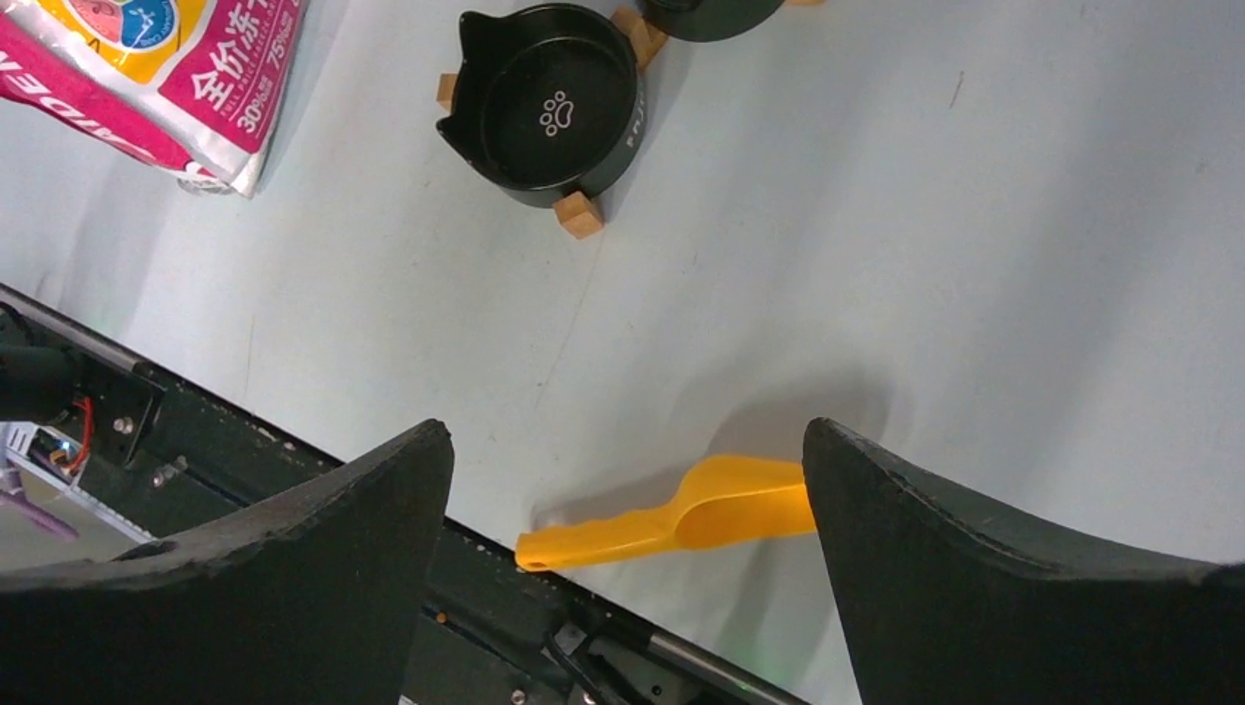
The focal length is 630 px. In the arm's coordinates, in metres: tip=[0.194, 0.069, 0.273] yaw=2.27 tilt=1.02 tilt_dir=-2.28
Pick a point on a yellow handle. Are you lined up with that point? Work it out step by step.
Yellow handle: pixel (624, 536)
Spot straight below the gripper: (739, 427)
Offset right in the picture ≈ -0.067 m
Offset up in the picture ≈ -0.065 m
Picture right, in the arm's axes = (cos(yaw), sin(yaw)) = (cos(2.27), sin(2.27)) = (-0.644, 0.765)
Picture up, in the arm's axes = (-sin(yaw), cos(yaw)) = (-0.765, -0.644)
Move = offset right × picture right + offset up × picture up = -0.067 × (-0.644, 0.765) + (-0.065) × (-0.765, -0.644) = (0.093, -0.009) m
New position = tip + move = (0.194, 0.069) + (0.093, -0.009) = (0.287, 0.060) m
Distance to move = √(0.093² + (-0.009)²) = 0.093 m
Lined up (within 0.02 m)? 0.093 ≥ 0.02, so no
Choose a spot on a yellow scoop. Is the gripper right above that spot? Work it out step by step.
Yellow scoop: pixel (740, 498)
Spot straight below the gripper: (739, 427)
Offset right in the picture ≈ 0.005 m
Offset up in the picture ≈ -0.039 m
Picture right, in the arm's axes = (cos(yaw), sin(yaw)) = (cos(2.27), sin(2.27)) = (-0.644, 0.765)
Picture up, in the arm's axes = (-sin(yaw), cos(yaw)) = (-0.765, -0.644)
Move = offset right × picture right + offset up × picture up = 0.005 × (-0.644, 0.765) + (-0.039) × (-0.765, -0.644) = (0.027, 0.029) m
New position = tip + move = (0.194, 0.069) + (0.027, 0.029) = (0.221, 0.098) m
Distance to move = √(0.027² + 0.029²) = 0.040 m
Lined up (within 0.02 m)? 0.040 ≥ 0.02, so no
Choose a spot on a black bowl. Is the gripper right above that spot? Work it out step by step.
Black bowl: pixel (542, 125)
Spot straight below the gripper: (739, 427)
Offset right in the picture ≈ -0.127 m
Offset up in the picture ≈ 0.208 m
Picture right, in the arm's axes = (cos(yaw), sin(yaw)) = (cos(2.27), sin(2.27)) = (-0.644, 0.765)
Picture up, in the arm's axes = (-sin(yaw), cos(yaw)) = (-0.765, -0.644)
Move = offset right × picture right + offset up × picture up = -0.127 × (-0.644, 0.765) + 0.208 × (-0.765, -0.644) = (-0.077, -0.231) m
New position = tip + move = (0.194, 0.069) + (-0.077, -0.231) = (0.117, -0.162) m
Distance to move = √((-0.077)² + (-0.231)²) = 0.243 m
Lined up (within 0.02 m)? 0.243 ≥ 0.02, so no
